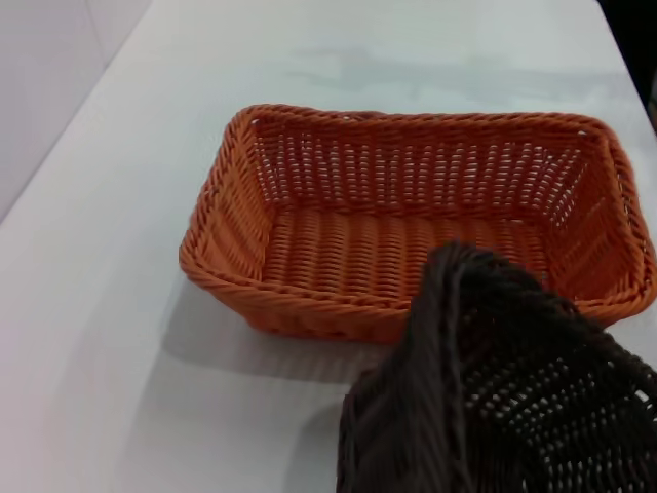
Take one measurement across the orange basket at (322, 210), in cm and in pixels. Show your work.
Physical size ≈ 31.2 cm
Opposite edges: (191, 219), (646, 233)
Apparent size = sqrt((646 - 191)^2 + (233 - 219)^2) = 455 px
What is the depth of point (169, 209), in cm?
58.1
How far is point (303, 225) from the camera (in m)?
0.55
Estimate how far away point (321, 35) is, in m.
0.80
